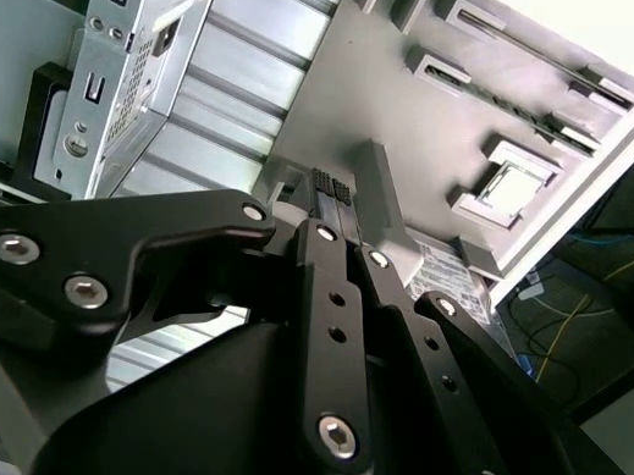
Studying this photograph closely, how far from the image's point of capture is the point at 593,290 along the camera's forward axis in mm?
1478

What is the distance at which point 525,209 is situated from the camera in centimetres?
39.5

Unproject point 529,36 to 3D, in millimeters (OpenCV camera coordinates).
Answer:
(140, -133, 323)

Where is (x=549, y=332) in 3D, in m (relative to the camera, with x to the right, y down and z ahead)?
(0.760, 0.313, 1.612)

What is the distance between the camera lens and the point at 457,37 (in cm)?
32.4

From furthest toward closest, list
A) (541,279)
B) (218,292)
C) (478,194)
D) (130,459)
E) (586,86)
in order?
(541,279) > (478,194) > (586,86) > (218,292) > (130,459)

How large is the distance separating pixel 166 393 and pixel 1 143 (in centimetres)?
18.8

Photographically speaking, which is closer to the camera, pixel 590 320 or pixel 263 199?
pixel 263 199

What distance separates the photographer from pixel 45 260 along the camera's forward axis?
0.234 ft

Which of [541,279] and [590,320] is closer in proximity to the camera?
[541,279]

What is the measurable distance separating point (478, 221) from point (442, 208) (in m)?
0.031

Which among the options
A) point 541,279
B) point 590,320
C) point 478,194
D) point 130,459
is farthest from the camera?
point 590,320

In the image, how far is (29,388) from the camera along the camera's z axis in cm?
6.3

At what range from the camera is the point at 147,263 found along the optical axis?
0.290ft

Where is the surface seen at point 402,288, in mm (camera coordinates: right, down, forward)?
(21, 13, 120)

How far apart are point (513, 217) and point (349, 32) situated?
0.193 metres

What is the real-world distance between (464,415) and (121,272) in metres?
0.061

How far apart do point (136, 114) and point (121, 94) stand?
0.136 meters

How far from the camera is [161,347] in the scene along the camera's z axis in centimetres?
48.5

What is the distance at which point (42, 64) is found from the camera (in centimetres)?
18.3

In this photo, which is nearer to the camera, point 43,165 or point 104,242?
point 104,242

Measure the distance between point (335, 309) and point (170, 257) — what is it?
1.33 inches

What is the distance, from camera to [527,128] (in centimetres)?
36.0
